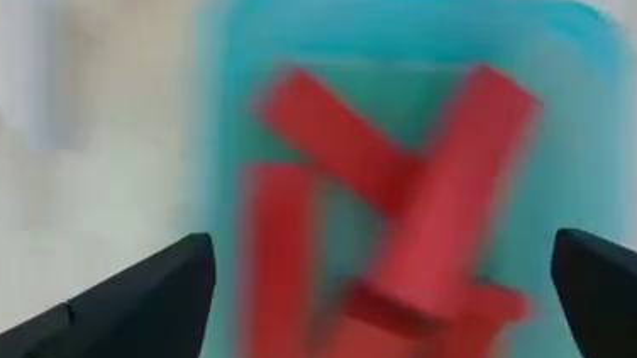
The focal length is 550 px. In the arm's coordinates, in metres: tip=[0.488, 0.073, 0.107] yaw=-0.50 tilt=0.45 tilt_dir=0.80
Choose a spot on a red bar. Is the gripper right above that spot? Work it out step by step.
Red bar: pixel (280, 231)
Spot straight below the gripper: (326, 233)
Error right in the image ≈ -0.018 m
Error up in the image ≈ 0.002 m
Image right, in the arm's axes = (cos(yaw), sin(yaw)) = (cos(-0.50), sin(-0.50)) = (0.878, -0.479)
Image up, in the arm's axes = (-sin(yaw), cos(yaw)) = (0.479, 0.878)
Move = error right × image right + error up × image up = -0.018 × (0.878, -0.479) + 0.002 × (0.479, 0.878) = (-0.015, 0.010) m
New position = tip + move = (0.488, 0.073) + (-0.015, 0.010) = (0.473, 0.083) m
Distance to move = √((-0.015)² + 0.010²) = 0.018 m
Lined up (within 0.02 m)? 0.018 < 0.02, so yes
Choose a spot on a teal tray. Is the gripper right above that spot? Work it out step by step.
Teal tray: pixel (388, 38)
Spot straight below the gripper: (326, 233)
Error right in the image ≈ 0.023 m
Error up in the image ≈ 0.073 m
Image right, in the arm's axes = (cos(yaw), sin(yaw)) = (cos(-0.50), sin(-0.50)) = (0.878, -0.479)
Image up, in the arm's axes = (-sin(yaw), cos(yaw)) = (0.479, 0.878)
Move = error right × image right + error up × image up = 0.023 × (0.878, -0.479) + 0.073 × (0.479, 0.878) = (0.055, 0.053) m
New position = tip + move = (0.488, 0.073) + (0.055, 0.053) = (0.543, 0.126) m
Distance to move = √(0.055² + 0.053²) = 0.076 m
Lined up (within 0.02 m)? 0.076 ≥ 0.02, so no
